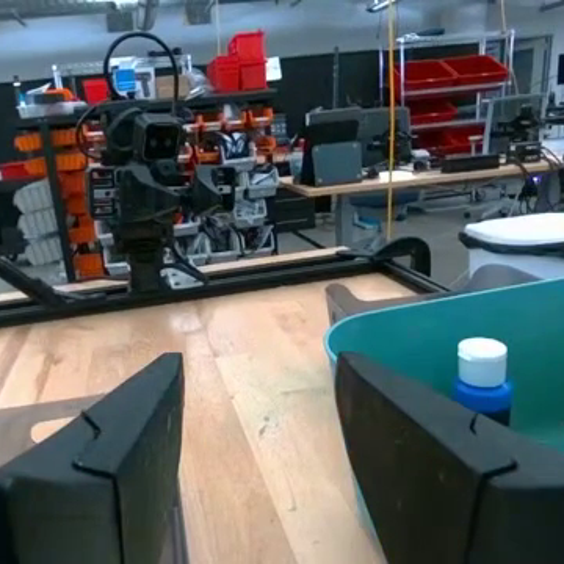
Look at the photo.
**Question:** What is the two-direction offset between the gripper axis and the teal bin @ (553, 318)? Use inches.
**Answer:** 9.1 inches right; 3.6 inches down

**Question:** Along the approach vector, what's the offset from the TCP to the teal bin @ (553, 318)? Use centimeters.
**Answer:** 22.8 centimeters

